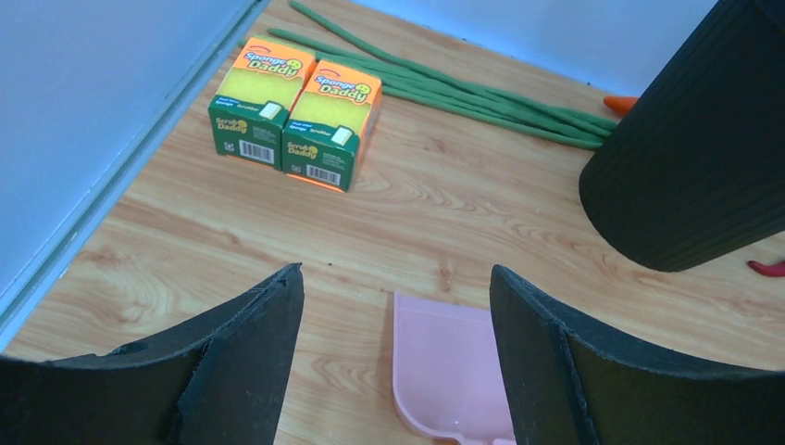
<question>left or right to line up w/ the pink dustpan seen at (448, 385)?
(A) right (B) left</question>
<answer>(A) right</answer>
<question>How much further along its pointing direction must the tool tip go to reach the level of the pink dustpan seen at (448, 385)?
(A) 2.1 cm (B) 1.3 cm (C) 3.3 cm</question>
<answer>(C) 3.3 cm</answer>
